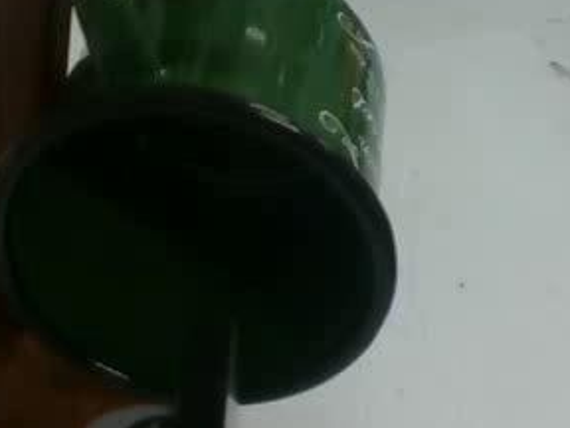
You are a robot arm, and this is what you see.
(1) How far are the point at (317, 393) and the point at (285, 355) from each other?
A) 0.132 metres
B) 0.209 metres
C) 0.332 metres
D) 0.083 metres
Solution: D) 0.083 metres
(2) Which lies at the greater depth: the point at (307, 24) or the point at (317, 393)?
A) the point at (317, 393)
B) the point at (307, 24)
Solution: A) the point at (317, 393)
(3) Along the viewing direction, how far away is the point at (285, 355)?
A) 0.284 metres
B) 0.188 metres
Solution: A) 0.284 metres
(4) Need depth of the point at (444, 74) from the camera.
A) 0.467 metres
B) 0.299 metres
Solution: A) 0.467 metres
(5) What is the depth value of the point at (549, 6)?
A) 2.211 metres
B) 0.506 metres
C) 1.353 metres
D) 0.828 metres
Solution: B) 0.506 metres
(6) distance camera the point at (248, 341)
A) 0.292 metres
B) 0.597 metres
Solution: A) 0.292 metres
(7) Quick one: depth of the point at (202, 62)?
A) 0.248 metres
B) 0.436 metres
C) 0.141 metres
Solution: A) 0.248 metres
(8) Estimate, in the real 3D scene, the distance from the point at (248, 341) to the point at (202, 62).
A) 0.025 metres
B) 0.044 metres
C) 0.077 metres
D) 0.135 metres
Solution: C) 0.077 metres
